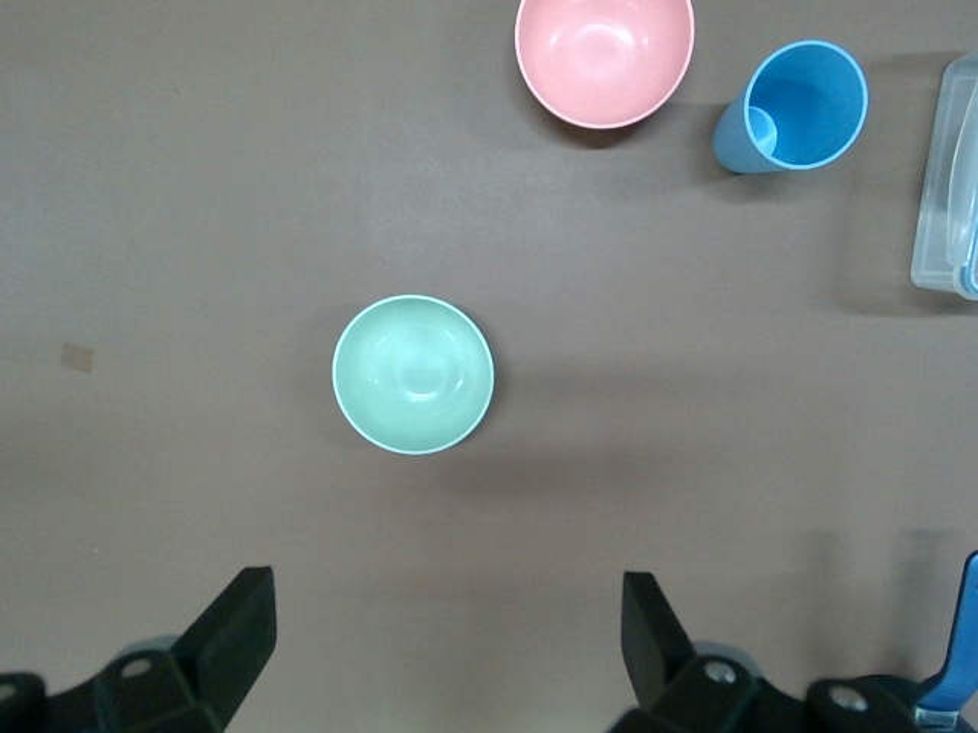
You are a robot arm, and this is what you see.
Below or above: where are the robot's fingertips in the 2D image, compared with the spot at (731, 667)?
Above.
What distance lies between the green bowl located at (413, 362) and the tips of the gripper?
~38.2 cm.
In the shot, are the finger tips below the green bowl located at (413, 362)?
Yes.
